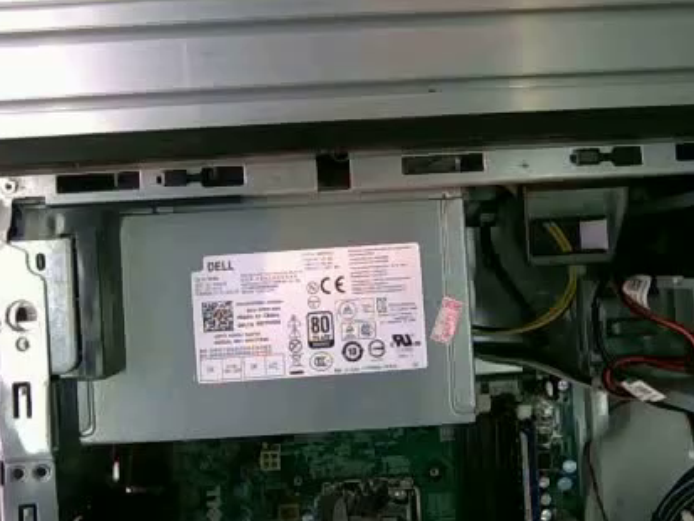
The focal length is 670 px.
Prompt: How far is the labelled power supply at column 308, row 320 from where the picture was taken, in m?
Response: 0.224 meters.

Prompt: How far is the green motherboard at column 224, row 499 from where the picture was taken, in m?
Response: 0.357 meters.

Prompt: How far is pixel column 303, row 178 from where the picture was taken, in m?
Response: 0.216 meters.

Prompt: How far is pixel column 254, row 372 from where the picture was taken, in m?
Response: 0.222 meters.

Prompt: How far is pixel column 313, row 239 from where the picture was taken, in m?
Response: 0.225 meters.

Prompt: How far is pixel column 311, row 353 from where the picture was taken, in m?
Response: 0.224 meters.

